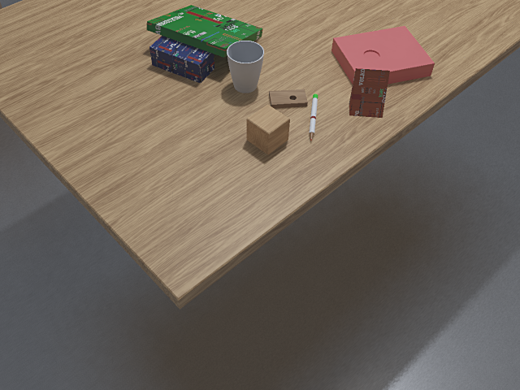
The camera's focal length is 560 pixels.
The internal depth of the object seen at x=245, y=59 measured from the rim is 7.6 centimetres.
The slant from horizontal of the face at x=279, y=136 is 90 degrees.
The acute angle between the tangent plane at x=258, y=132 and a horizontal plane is 89 degrees.
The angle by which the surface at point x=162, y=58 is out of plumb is 0 degrees.
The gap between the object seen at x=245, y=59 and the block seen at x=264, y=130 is 8.6 centimetres.
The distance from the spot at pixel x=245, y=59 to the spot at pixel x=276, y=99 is 10.3 centimetres.
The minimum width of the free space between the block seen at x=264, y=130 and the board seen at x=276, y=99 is 4.7 centimetres.
